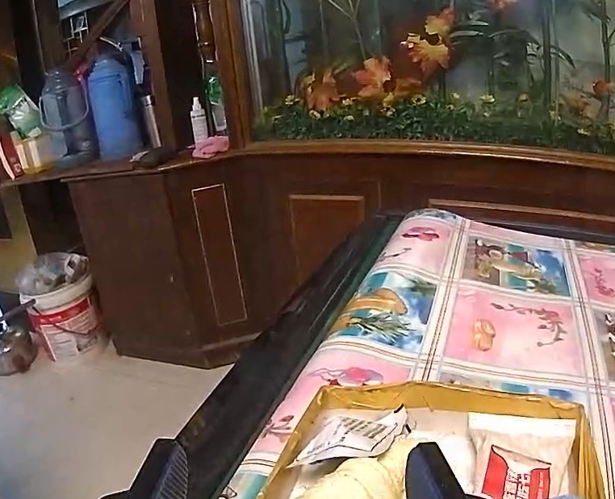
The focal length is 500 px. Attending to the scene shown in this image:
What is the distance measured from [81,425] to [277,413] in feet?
4.365

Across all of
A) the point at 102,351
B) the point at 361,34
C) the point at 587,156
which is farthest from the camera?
the point at 102,351

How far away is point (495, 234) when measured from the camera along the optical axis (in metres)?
0.636

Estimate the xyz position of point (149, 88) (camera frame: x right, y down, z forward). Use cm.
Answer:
(-50.1, -53.9, 150.9)

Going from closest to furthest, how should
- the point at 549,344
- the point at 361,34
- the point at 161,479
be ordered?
the point at 161,479 < the point at 549,344 < the point at 361,34

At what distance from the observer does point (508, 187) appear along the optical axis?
1241 millimetres

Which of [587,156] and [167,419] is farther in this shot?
[167,419]

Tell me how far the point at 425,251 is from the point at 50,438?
4.474 ft

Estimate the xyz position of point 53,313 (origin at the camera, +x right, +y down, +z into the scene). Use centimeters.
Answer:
(-92.2, 20.4, 163.7)

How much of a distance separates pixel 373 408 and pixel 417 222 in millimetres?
368

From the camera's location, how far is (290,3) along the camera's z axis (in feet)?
4.336

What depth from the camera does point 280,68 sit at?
1.413 meters

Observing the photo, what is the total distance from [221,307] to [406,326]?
4.072ft

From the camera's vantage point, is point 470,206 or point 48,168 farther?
point 48,168

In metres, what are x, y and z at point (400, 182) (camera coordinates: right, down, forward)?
(0.252, -0.187, 1.340)

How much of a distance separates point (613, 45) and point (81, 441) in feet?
6.317

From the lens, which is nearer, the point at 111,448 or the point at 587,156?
the point at 587,156

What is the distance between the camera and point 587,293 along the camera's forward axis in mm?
486

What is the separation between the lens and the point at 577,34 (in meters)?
1.108

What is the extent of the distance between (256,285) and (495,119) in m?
0.908

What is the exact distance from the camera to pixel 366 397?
32.3 cm

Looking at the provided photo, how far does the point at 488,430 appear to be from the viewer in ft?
0.937

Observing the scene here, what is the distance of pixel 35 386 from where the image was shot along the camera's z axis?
162.4 cm
